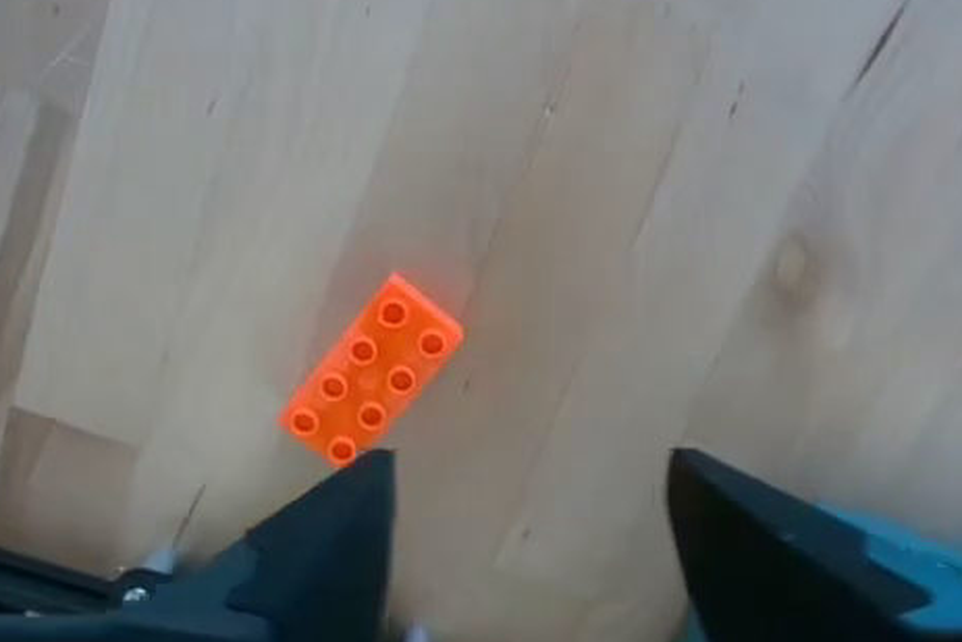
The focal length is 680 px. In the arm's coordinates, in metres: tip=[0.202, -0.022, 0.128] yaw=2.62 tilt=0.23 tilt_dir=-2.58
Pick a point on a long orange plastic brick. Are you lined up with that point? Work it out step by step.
Long orange plastic brick: pixel (377, 368)
Going straight down, the gripper lands at: (448, 361)
Offset right in the image ≈ -0.026 m
Offset up in the image ≈ 0.000 m
Image right, in the arm's axes = (cos(yaw), sin(yaw)) = (cos(2.62), sin(2.62)) = (-0.867, 0.498)
Image up, in the arm's axes = (-sin(yaw), cos(yaw)) = (-0.498, -0.867)
Move = offset right × image right + offset up × image up = -0.026 × (-0.867, 0.498) + 0.000 × (-0.498, -0.867) = (0.023, -0.013) m
Target = tip + move = (0.202, -0.022) + (0.023, -0.013) = (0.225, -0.035) m
Distance to move = √(0.023² + (-0.013)²) = 0.026 m
Lined up (within 0.02 m)? 0.026 ≥ 0.02, so no
